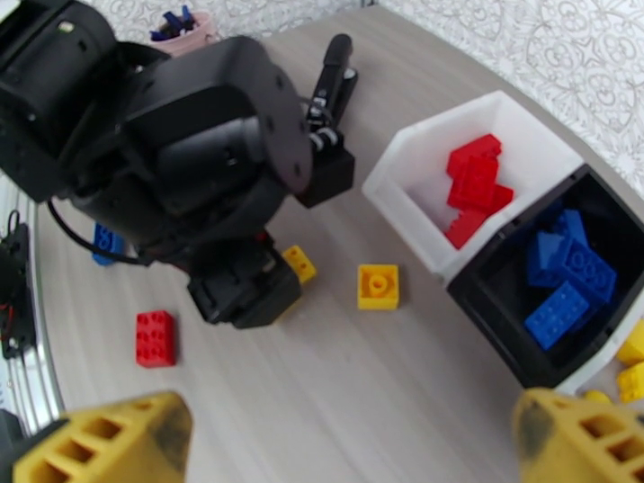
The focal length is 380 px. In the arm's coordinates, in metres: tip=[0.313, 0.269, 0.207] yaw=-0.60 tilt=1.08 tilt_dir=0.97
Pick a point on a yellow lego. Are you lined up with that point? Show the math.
Yellow lego: at (378, 280)
Spot straight below the gripper: (364, 447)
Error right in the picture ≈ 0.014 m
Error up in the picture ≈ 0.134 m
Picture right, in the arm's axes = (cos(yaw), sin(yaw)) = (cos(-0.60), sin(-0.60)) = (0.825, -0.565)
Picture up, in the arm's axes = (-sin(yaw), cos(yaw)) = (0.565, 0.825)
Move = error right × picture right + error up × picture up = 0.014 × (0.825, -0.565) + 0.134 × (0.565, 0.825) = (0.087, 0.103) m
New position = tip + move = (0.313, 0.269) + (0.087, 0.103) = (0.400, 0.372) m
Distance to move = √(0.087² + 0.103²) = 0.135 m
Lined up (within 0.02 m)? 0.135 ≥ 0.02, so no
